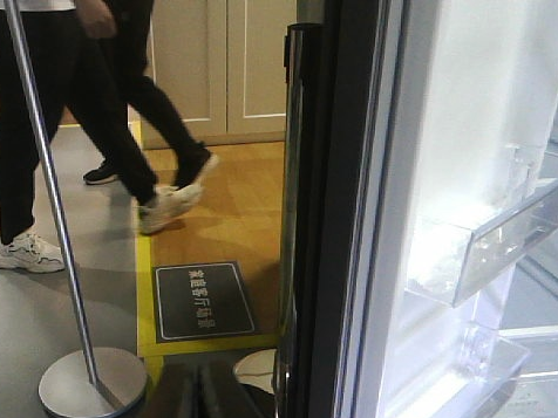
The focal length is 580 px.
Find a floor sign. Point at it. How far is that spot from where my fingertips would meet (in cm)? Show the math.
Where the fingertips would meet: pixel (195, 400), depth: about 12.0 cm
Floor sign: pixel (202, 300), depth: about 188.8 cm
Forward = object depth - fingertip depth = 188.8 - 12.0 = 176.8 cm
Right of the fingertips: about 2.5 cm
Down from the fingertips: about 11.5 cm
Distance = sqrt(forward^2 + right^2 + down^2) = sqrt(176.8^2 + 2.5^2 + 11.5^2) = 177.2 cm
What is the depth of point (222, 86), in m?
3.184
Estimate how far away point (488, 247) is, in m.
0.593
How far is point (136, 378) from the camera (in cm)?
150.7
